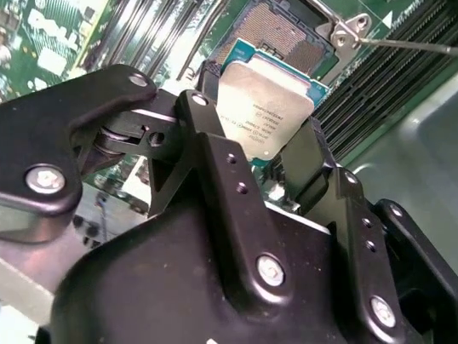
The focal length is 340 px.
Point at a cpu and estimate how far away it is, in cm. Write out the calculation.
Position in the image: (266, 110)
Edge pixels: (217, 81), (299, 129)
Apparent size = √((299 - 217)² + (129 - 81)²) = 95 px
Real size ≈ 4.4 cm
Depth = focal length × real size / apparent size = 340 × 4.4 / 95 = 15.7 cm
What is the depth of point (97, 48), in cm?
17.6
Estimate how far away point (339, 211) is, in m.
0.102
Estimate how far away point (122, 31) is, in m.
0.172
